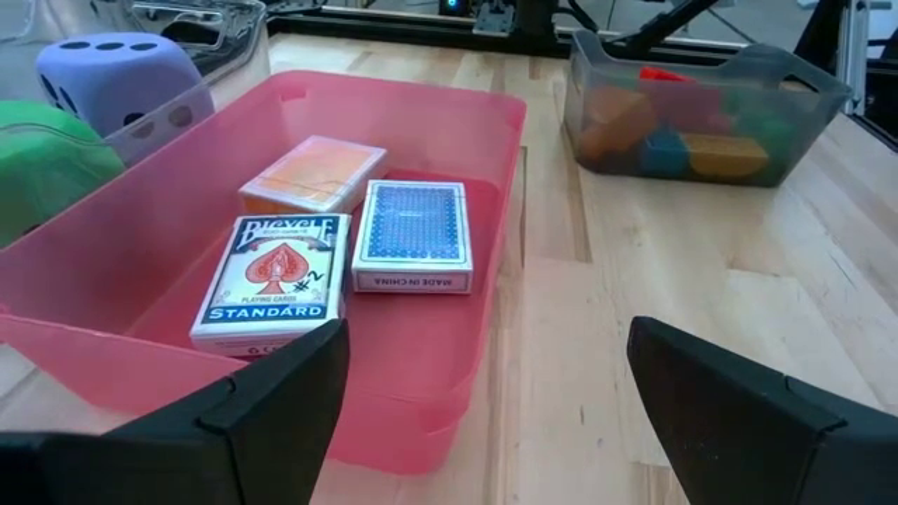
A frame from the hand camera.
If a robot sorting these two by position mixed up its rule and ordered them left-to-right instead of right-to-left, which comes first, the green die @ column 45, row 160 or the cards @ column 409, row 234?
The green die.

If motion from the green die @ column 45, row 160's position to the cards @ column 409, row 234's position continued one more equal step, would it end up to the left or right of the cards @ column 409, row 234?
Right.

